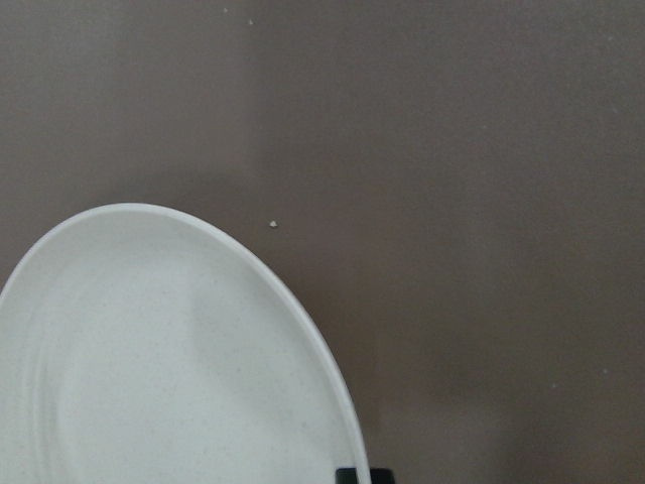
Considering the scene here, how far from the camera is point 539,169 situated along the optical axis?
164mm

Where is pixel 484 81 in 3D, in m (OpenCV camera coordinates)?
(0.058, -0.058, 0.169)

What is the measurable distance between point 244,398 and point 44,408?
11.6 centimetres

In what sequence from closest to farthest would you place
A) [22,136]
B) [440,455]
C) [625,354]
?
1. [625,354]
2. [440,455]
3. [22,136]

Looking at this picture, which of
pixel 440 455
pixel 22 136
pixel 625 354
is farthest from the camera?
pixel 22 136

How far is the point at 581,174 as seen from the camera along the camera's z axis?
15.9cm

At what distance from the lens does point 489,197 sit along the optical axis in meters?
0.170

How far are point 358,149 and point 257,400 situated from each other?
112mm

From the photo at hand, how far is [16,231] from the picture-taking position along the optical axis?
256 millimetres

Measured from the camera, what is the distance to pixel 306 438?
18.7 cm

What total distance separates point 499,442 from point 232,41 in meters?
0.195

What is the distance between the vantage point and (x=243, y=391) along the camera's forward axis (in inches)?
7.82

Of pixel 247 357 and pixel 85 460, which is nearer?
pixel 247 357

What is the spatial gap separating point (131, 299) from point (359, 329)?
109 mm

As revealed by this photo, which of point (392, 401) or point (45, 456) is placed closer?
point (392, 401)

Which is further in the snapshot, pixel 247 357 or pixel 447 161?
pixel 247 357

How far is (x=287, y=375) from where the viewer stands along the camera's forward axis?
0.622ft

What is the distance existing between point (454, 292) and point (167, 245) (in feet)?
0.399

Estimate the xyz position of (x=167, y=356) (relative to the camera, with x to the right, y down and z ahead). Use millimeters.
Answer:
(-71, 53, 213)

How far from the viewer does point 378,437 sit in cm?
18.8

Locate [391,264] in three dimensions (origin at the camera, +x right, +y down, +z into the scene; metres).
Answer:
(0.027, 0.010, 0.183)

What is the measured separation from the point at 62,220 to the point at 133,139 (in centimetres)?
6.1

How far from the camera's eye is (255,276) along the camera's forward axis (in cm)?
19.1
